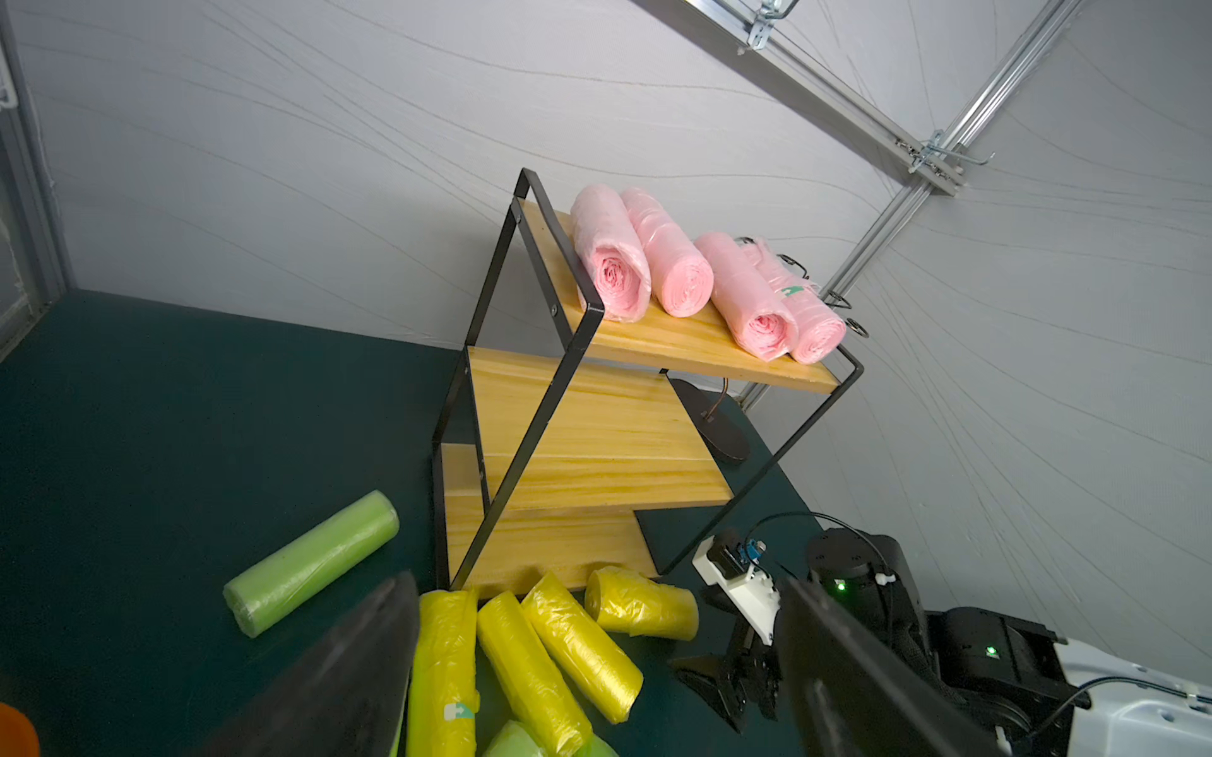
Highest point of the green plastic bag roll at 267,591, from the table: 4 centimetres
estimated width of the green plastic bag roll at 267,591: 5 centimetres
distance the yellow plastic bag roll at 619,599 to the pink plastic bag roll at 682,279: 35 centimetres
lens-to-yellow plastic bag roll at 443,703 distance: 35 centimetres
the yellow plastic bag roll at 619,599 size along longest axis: 14 centimetres
